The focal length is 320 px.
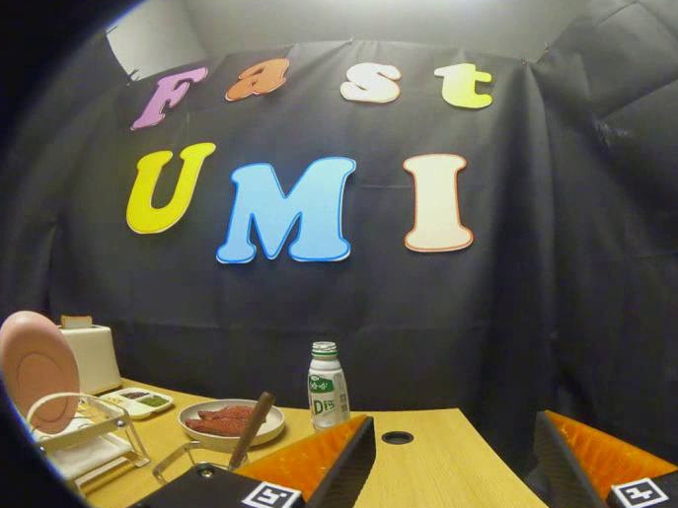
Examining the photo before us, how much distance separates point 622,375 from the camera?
394mm

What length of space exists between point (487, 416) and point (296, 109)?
1098mm

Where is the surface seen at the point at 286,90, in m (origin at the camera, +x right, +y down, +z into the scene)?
(-0.222, -0.588, 0.909)

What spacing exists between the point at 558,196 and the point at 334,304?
0.65 metres

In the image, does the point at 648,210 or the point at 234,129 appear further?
the point at 234,129

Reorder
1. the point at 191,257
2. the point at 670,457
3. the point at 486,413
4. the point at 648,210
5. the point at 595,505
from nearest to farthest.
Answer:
the point at 595,505
the point at 670,457
the point at 648,210
the point at 486,413
the point at 191,257

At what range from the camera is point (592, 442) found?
0.07m

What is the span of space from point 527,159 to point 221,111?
958 millimetres

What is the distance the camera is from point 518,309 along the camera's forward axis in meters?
0.68

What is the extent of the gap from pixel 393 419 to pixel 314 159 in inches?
28.85

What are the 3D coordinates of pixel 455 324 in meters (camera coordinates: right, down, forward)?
(0.266, 0.187, 0.697)

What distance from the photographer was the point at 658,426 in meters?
0.26

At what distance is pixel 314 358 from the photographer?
0.47m

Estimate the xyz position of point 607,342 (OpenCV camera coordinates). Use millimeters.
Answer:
(522, 200, 455)

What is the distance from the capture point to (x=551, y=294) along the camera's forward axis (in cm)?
64.9

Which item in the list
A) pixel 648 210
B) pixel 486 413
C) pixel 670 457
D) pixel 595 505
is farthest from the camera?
pixel 486 413

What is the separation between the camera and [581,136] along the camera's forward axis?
23.34 inches

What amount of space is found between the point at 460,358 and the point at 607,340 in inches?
13.55

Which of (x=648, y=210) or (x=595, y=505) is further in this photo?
(x=648, y=210)

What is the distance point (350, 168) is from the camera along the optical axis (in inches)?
32.11

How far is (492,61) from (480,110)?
0.33 meters

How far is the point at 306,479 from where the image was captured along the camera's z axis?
84 millimetres

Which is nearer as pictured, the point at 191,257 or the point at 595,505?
the point at 595,505
